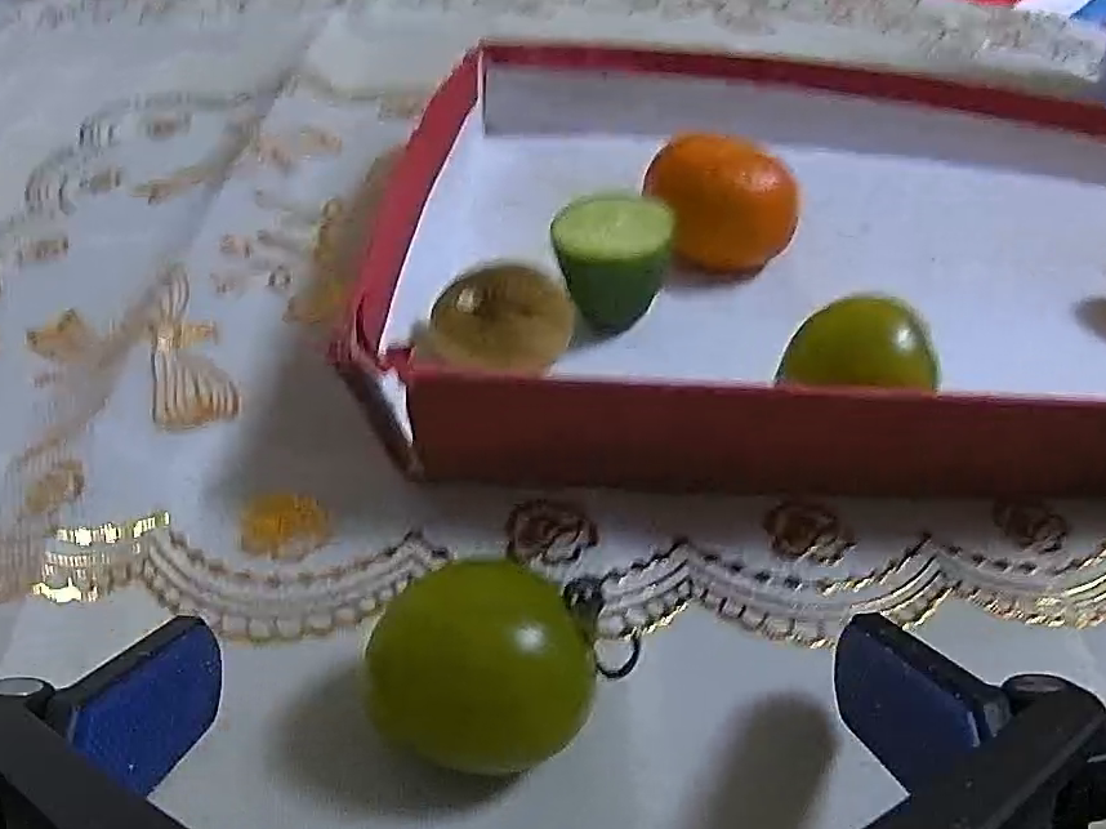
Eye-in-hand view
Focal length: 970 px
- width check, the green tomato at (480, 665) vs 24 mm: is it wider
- yes
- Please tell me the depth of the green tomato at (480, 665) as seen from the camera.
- 5.2 in
